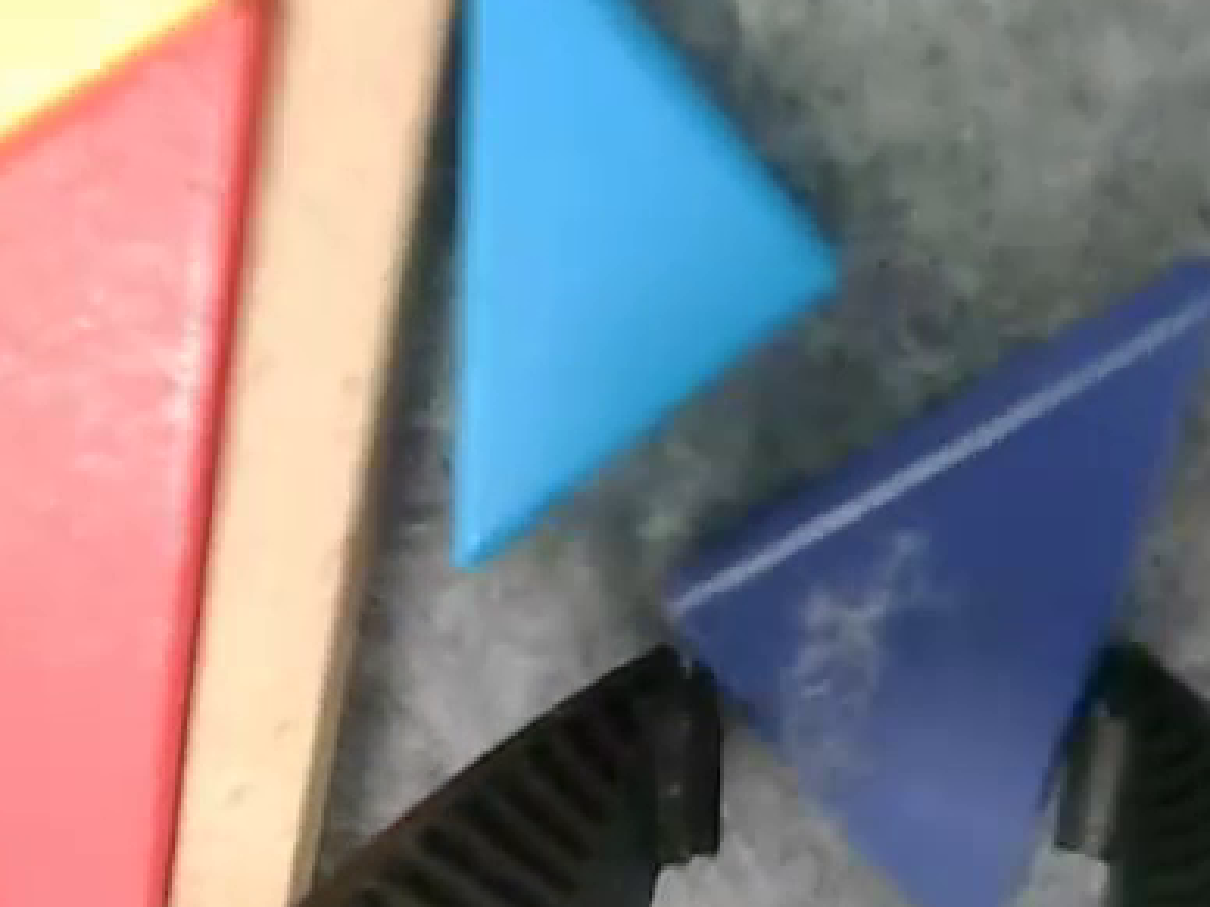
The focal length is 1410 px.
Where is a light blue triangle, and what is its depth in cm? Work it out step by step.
Location: (634, 250)
Edges: (462, 206), (802, 213)
Apparent span = sqrt((802 - 462)**2 + (213 - 206)**2) = 340 px
True span ~ 2.2 cm
Depth = focal length * true span / apparent span = 1410 * 2.2 / 340 = 9.1 cm
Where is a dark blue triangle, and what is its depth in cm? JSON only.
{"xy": [905, 621], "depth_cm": 11.0}
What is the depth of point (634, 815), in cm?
10.8
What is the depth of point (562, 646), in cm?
12.2
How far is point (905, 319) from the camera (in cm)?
10.7
